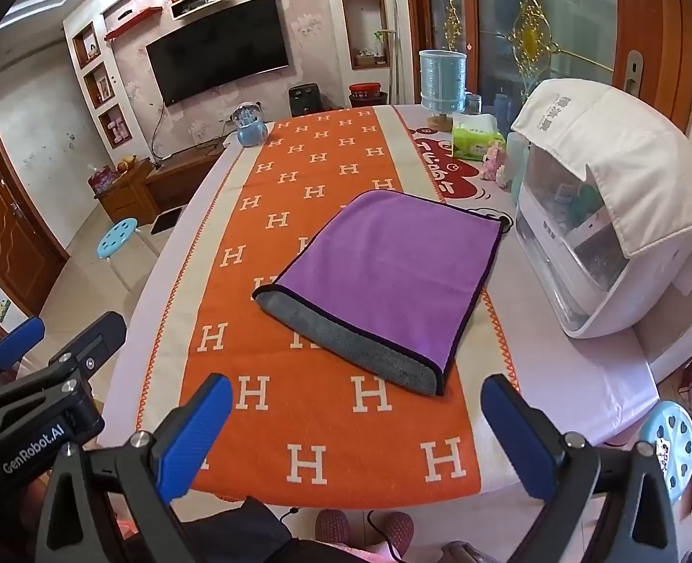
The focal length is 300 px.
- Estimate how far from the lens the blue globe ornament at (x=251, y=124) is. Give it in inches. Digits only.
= 33
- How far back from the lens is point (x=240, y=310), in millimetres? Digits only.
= 439
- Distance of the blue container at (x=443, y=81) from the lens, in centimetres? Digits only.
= 65
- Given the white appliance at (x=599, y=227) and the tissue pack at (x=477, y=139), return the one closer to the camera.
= white appliance
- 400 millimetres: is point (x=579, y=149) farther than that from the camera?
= No
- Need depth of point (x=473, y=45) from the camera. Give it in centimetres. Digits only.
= 69
